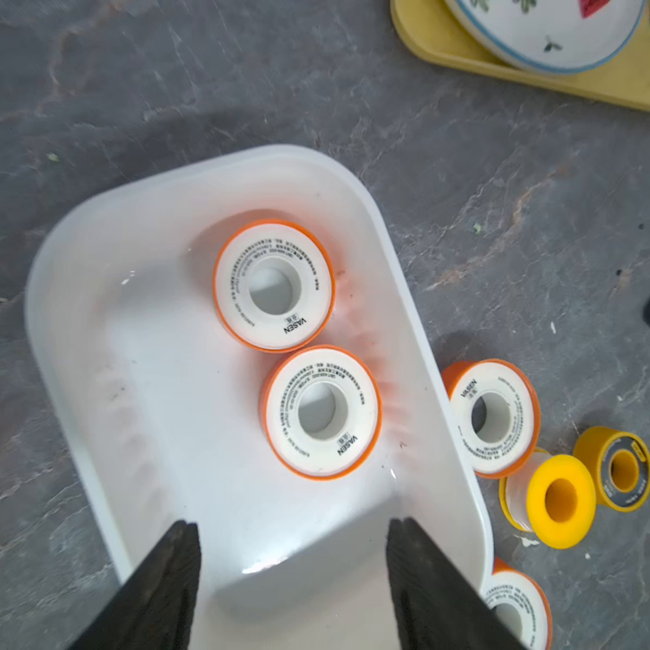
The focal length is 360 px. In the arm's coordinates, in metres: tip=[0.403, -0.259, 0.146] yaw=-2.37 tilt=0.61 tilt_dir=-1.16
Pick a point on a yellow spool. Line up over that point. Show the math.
Yellow spool: pixel (615, 456)
Going straight down, the gripper lands at: (241, 441)
Error right in the picture: about 0.278 m
Error up in the picture: about -0.024 m
Picture right, in the arm's axes = (cos(yaw), sin(yaw)) = (cos(-2.37), sin(-2.37)) = (-0.717, -0.697)
Picture up, in the arm's axes = (-sin(yaw), cos(yaw)) = (0.697, -0.717)
Move = error right * picture right + error up * picture up = 0.278 * (-0.717, -0.697) + (-0.024) * (0.697, -0.717) = (-0.216, -0.177) m
Goal = tip + move = (0.403, -0.259) + (-0.216, -0.177) = (0.187, -0.436) m
Distance to move = sqrt((-0.216)^2 + (-0.177)^2) = 0.279 m
Lined up before the move (within 0.02 m)? 0.279 >= 0.02, so no
